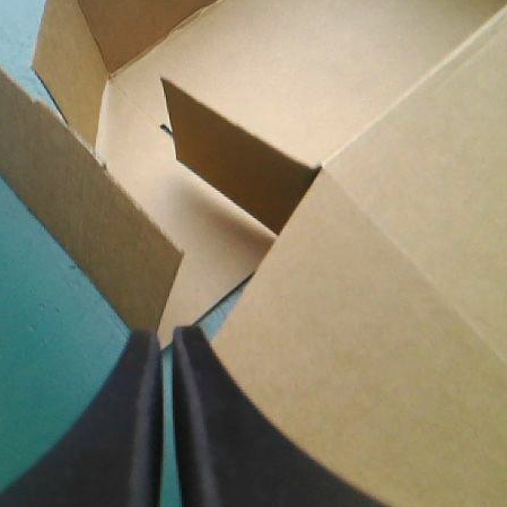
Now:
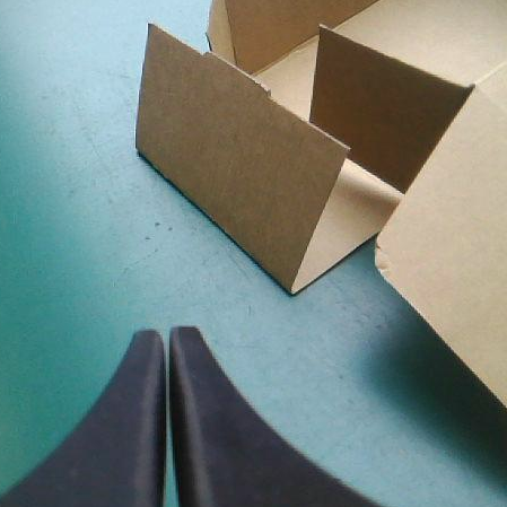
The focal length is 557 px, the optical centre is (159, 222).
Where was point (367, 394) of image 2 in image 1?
hidden
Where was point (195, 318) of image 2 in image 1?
hidden
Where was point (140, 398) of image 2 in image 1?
on the gripper
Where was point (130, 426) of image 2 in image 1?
on the gripper
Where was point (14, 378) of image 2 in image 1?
out of view
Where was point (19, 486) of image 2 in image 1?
on the gripper
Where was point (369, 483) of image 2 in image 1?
out of view
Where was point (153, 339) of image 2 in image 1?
on the gripper
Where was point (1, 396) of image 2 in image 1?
out of view
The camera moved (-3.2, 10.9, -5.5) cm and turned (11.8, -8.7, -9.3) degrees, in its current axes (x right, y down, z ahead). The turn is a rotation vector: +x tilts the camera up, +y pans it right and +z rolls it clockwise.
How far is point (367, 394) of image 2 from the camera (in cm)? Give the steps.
Same point in image 1: hidden, so can't triangulate
Depth ~ 28.2 cm
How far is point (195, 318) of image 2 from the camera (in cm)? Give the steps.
Same point in image 1: hidden, so can't triangulate
Depth ~ 33.0 cm
